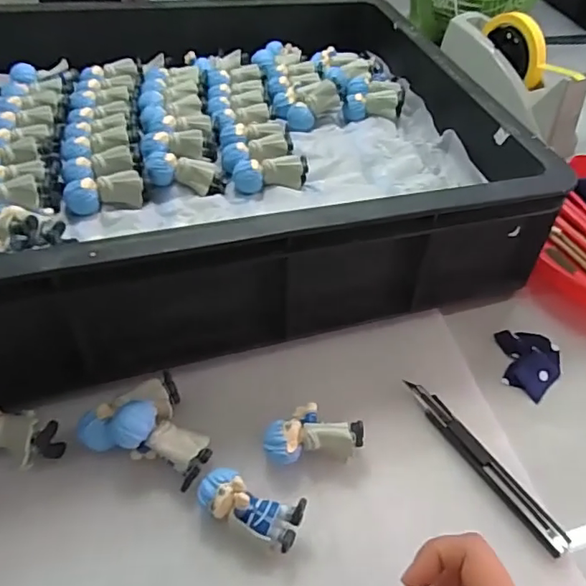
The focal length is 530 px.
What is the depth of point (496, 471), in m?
0.354
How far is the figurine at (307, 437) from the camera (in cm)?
35.0
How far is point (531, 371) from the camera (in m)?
0.423
